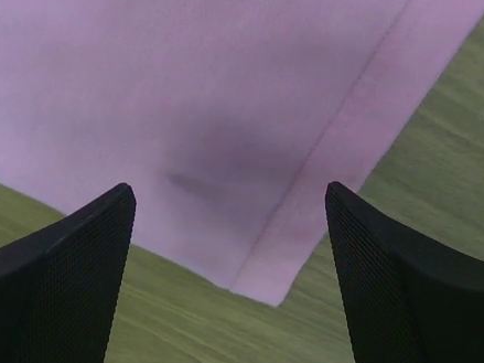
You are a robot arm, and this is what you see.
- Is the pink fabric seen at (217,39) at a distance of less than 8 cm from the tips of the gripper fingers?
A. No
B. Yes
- B
